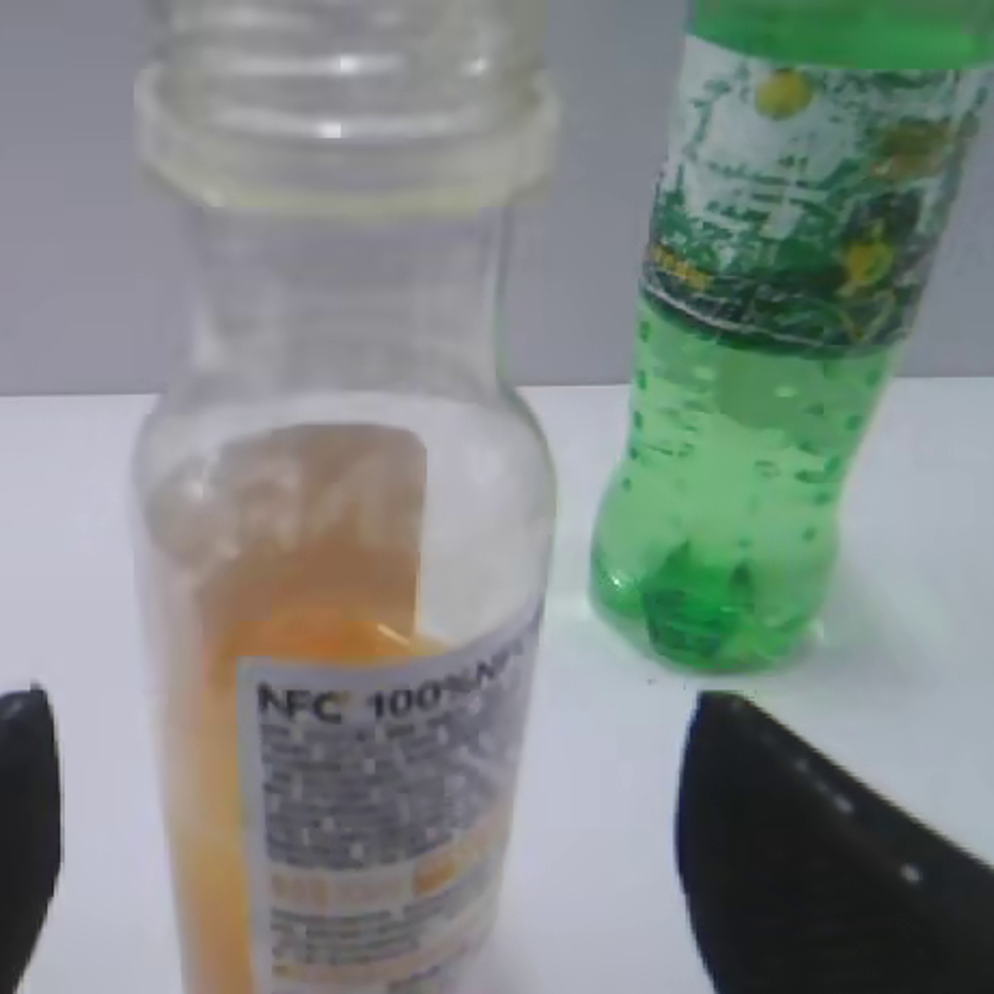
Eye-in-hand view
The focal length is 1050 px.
- Relative to the hand, does the green bottle at pixel [826, 117] fall on the left or right?
A) left
B) right
- B
- The green bottle at pixel [826, 117]: how far in front of the fingers, along the direction the hand points?
A) 3.7 cm
B) 6.6 cm
C) 11.8 cm
D) 2.0 cm
- C
- vertical gripper-frame offset to the green bottle at pixel [826, 117]?
A) up 6.7 cm
B) down 6.7 cm
- A
